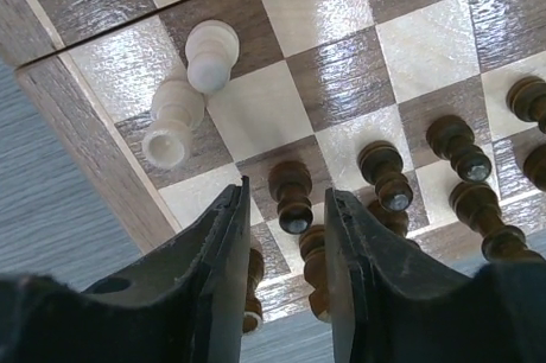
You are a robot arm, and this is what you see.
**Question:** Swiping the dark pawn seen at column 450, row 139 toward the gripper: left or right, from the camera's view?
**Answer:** Left.

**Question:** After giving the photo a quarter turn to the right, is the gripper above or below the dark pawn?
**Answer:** Above.

